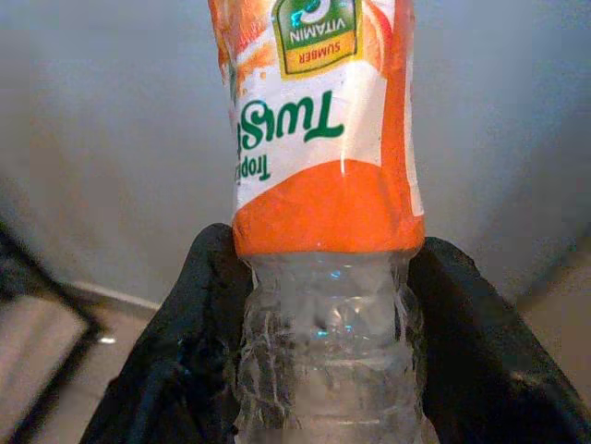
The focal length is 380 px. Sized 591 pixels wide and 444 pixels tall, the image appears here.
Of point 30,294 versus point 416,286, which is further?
point 30,294

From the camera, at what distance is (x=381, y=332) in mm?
67

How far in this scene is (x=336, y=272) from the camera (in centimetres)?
6.6

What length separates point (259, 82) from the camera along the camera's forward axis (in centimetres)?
7.4

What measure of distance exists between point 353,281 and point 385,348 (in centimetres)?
1.4

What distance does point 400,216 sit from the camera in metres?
0.07

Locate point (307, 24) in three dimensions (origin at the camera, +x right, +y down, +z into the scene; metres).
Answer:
(0.002, -0.036, 0.070)

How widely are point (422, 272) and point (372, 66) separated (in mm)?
42

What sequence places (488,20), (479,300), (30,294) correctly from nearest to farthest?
(479,300)
(488,20)
(30,294)

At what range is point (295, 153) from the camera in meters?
0.07

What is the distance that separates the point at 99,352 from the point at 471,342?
0.90 meters

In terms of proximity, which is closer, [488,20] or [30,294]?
[488,20]

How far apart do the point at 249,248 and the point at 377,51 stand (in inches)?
1.74

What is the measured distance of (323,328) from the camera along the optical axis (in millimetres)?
66

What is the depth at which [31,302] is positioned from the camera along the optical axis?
833mm

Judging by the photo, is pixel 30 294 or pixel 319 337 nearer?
pixel 319 337

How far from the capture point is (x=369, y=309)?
0.07 metres

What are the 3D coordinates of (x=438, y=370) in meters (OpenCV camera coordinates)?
(0.027, 0.029, 0.070)

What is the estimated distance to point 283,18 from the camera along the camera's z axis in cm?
7.2

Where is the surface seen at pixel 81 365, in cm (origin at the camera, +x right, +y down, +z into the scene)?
(-44.9, 31.0, 77.9)

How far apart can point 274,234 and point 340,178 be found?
0.62 inches

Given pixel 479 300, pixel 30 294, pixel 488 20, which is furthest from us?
pixel 30 294
